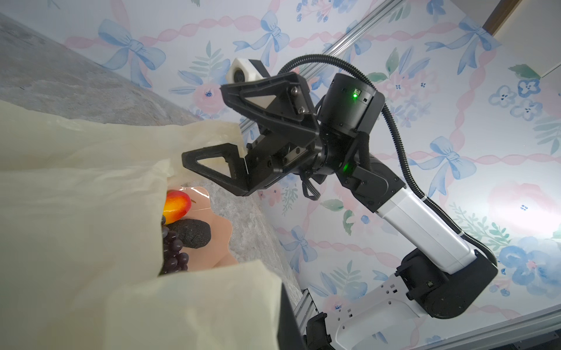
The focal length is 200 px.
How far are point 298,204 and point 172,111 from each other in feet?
1.847

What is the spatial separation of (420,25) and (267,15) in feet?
1.869

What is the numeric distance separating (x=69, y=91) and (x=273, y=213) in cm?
70.2

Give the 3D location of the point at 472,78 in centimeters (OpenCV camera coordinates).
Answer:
(63.6, -30.9, 63.3)

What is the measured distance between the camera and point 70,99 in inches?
14.30

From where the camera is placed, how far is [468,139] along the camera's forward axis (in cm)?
62.2

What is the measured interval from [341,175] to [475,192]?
0.614m

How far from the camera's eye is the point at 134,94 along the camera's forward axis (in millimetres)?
513

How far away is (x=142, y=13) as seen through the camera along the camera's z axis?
0.448 metres

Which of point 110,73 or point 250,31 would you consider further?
point 250,31

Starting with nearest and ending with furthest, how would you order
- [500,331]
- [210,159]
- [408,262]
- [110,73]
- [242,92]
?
1. [242,92]
2. [210,159]
3. [408,262]
4. [110,73]
5. [500,331]

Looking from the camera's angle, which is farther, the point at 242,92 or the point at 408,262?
the point at 408,262

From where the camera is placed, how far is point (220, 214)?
1.853ft

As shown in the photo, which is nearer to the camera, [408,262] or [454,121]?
[408,262]

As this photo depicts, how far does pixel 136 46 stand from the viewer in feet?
1.617

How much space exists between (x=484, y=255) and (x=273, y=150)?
0.356 metres

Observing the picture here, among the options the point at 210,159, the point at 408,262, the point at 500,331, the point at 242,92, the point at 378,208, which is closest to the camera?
the point at 242,92

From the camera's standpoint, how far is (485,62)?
0.623 metres

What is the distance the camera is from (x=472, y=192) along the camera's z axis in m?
0.608

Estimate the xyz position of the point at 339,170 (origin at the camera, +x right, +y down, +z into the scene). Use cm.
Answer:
(9.2, -1.2, 28.5)

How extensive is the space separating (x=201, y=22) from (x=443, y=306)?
768mm

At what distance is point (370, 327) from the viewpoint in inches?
14.78

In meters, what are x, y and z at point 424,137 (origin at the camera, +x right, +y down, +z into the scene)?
(0.511, -0.136, 0.672)
